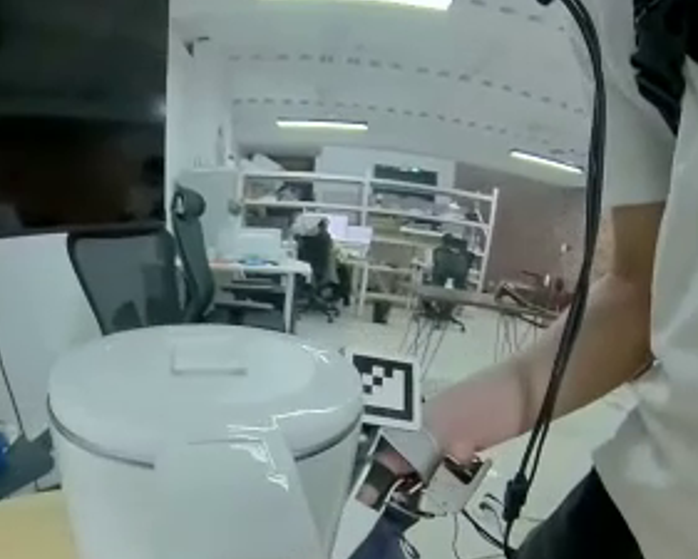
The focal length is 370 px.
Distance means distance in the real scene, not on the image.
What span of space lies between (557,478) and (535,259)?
3.27 meters

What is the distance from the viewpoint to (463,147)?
516.9 cm

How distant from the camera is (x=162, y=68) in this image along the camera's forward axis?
758 millimetres

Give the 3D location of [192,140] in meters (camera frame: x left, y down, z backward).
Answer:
(1.321, -1.331, -3.281)

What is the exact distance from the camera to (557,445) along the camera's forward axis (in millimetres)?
2443

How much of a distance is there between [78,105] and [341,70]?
13.791ft

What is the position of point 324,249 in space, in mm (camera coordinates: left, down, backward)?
(253, -315, -4112)

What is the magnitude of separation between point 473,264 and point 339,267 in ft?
5.31

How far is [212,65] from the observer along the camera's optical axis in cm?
368.1

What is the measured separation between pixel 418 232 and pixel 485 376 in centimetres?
466.1

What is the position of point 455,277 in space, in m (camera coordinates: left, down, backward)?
(-1.246, -0.052, -4.677)

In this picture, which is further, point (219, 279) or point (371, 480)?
point (219, 279)

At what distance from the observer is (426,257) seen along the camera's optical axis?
482.5 centimetres

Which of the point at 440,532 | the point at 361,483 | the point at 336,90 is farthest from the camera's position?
the point at 336,90

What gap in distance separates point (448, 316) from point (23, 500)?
150.53 inches

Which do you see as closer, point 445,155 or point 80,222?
point 80,222

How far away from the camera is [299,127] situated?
188.29 inches

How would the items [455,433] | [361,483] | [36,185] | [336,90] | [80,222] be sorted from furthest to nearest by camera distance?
[336,90], [80,222], [36,185], [455,433], [361,483]

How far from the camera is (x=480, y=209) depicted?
197.44 inches

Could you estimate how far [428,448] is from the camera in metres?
0.27

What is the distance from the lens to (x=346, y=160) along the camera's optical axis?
496.3cm

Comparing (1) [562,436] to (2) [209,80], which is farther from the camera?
(2) [209,80]

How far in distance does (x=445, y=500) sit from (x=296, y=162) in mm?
4931
